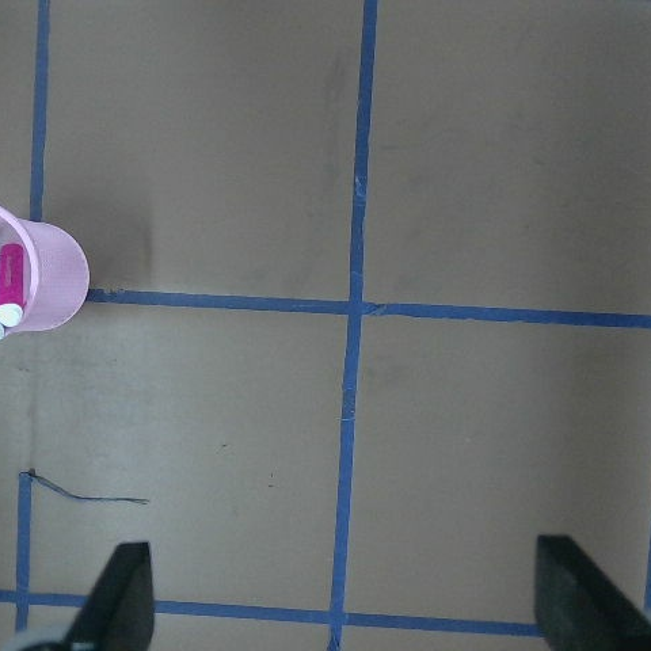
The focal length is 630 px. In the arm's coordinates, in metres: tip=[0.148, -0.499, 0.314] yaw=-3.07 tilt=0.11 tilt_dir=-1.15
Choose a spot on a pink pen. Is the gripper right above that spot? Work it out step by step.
Pink pen: at (11, 265)
Going straight down, the gripper lands at: (327, 407)
Error right in the image: about -0.200 m
Error up in the image: about 0.104 m
Image right, in the arm's axes = (cos(yaw), sin(yaw)) = (cos(-3.07), sin(-3.07)) = (-0.997, -0.072)
Image up, in the arm's axes = (-sin(yaw), cos(yaw)) = (0.072, -0.997)
Move = error right * image right + error up * image up = -0.200 * (-0.997, -0.072) + 0.104 * (0.072, -0.997) = (0.207, -0.089) m
Target = tip + move = (0.148, -0.499) + (0.207, -0.089) = (0.355, -0.588) m
Distance to move = sqrt(0.207^2 + (-0.089)^2) = 0.225 m
Lined up (within 0.02 m)? 0.225 >= 0.02, so no
